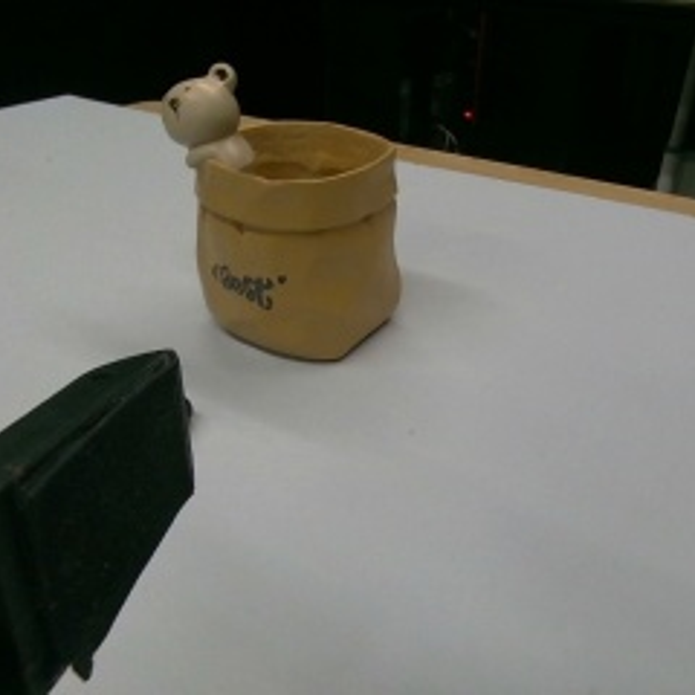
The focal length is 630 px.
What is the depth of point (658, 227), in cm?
38.4
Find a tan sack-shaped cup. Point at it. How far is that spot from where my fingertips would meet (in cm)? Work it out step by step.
Where the fingertips would meet: at (488, 384), depth ≈ 11.2 cm
Tan sack-shaped cup: at (299, 247), depth ≈ 22.6 cm
Ahead = object depth − fingertip depth = 22.6 − 11.2 = 11.4 cm
Right of the fingertips ≈ -5.8 cm
Down from the fingertips ≈ -4.2 cm
Total distance = √(ahead² + right² + down²) = √(11.4² + (-5.8)² + (-4.2)²) = 13.5 cm
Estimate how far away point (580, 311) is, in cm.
29.6
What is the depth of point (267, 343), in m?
0.254
